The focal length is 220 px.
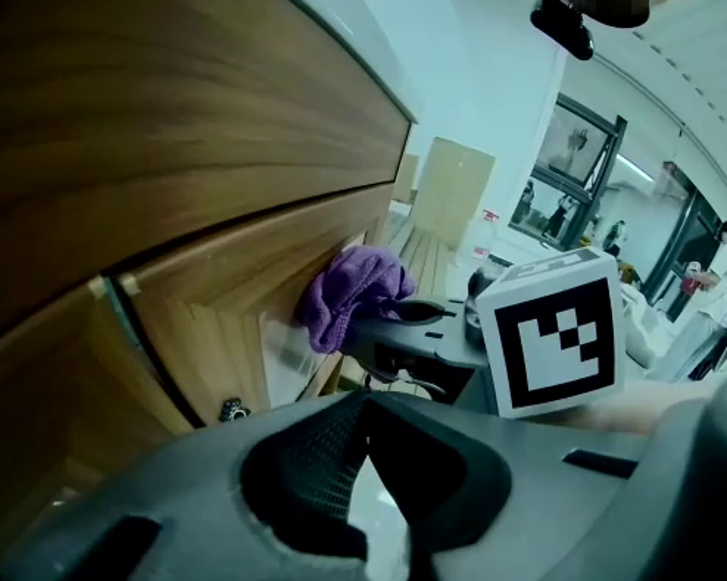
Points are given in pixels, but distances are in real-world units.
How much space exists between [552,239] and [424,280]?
6.672ft

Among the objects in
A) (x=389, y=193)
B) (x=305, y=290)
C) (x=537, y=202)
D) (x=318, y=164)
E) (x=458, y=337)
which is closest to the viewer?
(x=318, y=164)

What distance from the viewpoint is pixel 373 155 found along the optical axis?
160 mm

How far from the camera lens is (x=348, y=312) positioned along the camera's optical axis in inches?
6.49

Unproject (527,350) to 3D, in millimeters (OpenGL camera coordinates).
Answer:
(71, -27, -82)

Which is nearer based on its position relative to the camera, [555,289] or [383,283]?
[555,289]

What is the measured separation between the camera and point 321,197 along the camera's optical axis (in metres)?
0.120

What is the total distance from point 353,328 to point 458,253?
1.948 meters

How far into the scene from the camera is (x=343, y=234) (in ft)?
0.567

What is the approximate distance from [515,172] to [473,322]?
238.4 centimetres

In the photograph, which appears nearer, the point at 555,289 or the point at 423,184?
the point at 555,289

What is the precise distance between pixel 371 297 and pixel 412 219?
2.177m

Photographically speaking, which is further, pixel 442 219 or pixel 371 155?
pixel 442 219

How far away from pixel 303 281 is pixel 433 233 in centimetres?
229.3

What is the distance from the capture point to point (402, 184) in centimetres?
208.4

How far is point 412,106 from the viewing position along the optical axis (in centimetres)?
17.6

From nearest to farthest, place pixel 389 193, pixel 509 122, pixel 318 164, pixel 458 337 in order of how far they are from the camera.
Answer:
pixel 318 164 < pixel 458 337 < pixel 389 193 < pixel 509 122

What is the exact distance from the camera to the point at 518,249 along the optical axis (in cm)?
201.3

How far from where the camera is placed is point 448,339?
0.409 ft

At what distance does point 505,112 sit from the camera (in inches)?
57.72

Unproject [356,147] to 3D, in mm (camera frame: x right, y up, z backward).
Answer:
(-4, 93, -129)

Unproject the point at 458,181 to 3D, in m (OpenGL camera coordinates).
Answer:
(0.920, 1.050, -1.910)

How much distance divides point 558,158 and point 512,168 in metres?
0.678
